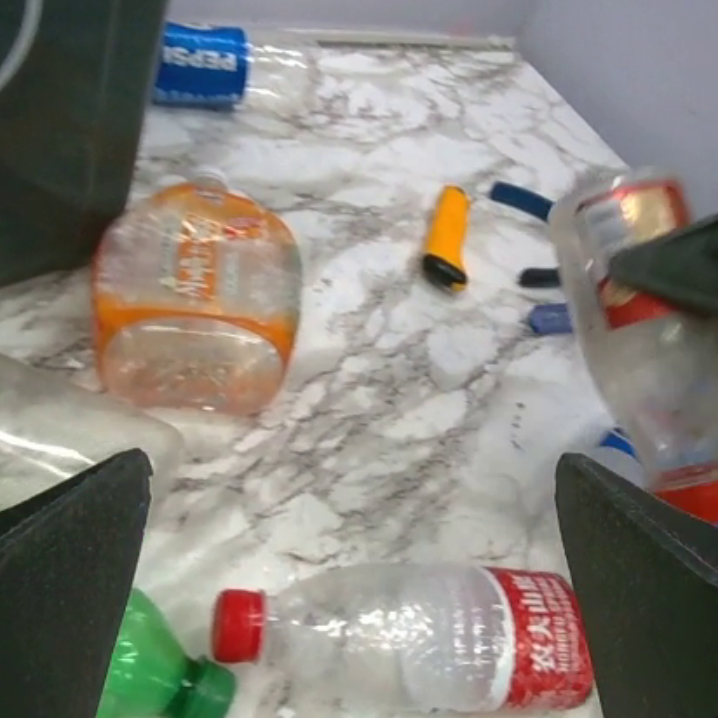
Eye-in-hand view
fingertips to the right of the bottle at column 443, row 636? Return a boolean. False
Which side of the label is the yellow handle on in the image, left or right? Left
Which is true of the yellow handle compared with the bottle: it is farther from the camera, or it is closer to the camera? Farther
Is it true that advancing the gripper 52 millimetres would make its fingertips undershoot the label? Return a boolean. False
To bring the bottle over to the yellow handle, does the robot need to move it down or up in the image? Up
